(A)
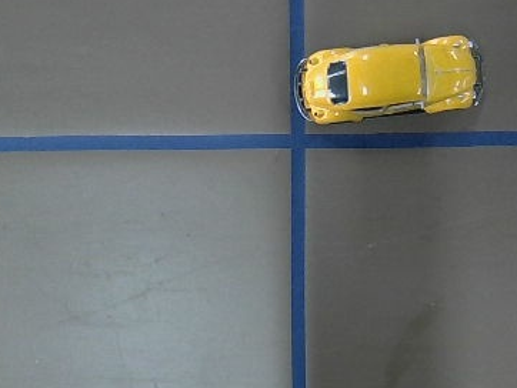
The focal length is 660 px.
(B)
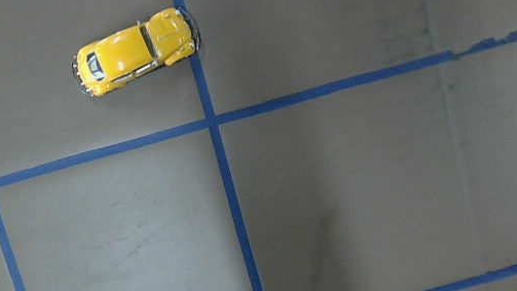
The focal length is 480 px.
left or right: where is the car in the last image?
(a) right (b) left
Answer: b
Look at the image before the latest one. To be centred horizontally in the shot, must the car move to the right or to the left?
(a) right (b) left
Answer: b
